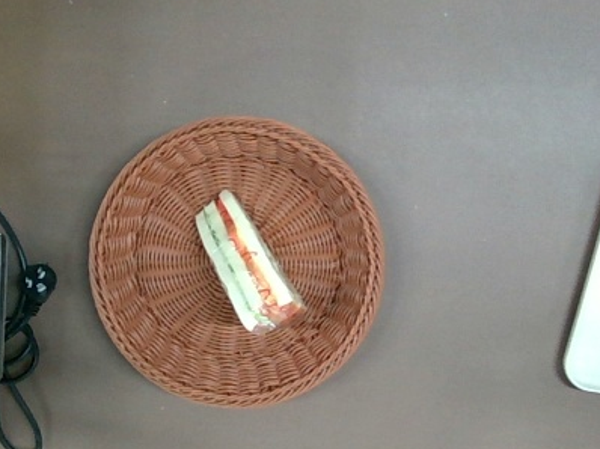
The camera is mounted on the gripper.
(1) What distance separates the spot at (214, 345) from the camera, in inches?
Solution: Maybe 24.2 inches.
(2) depth of the spot at (529, 326)
Use inches.
Solution: It's 25.9 inches away.
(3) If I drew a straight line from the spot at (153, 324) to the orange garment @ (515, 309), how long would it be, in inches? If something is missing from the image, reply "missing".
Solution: missing
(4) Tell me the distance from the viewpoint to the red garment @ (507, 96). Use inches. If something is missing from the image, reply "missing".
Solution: missing
(5) Where in the image can you see the basket? If something is missing from the image, reply "missing".
Solution: (146, 341)
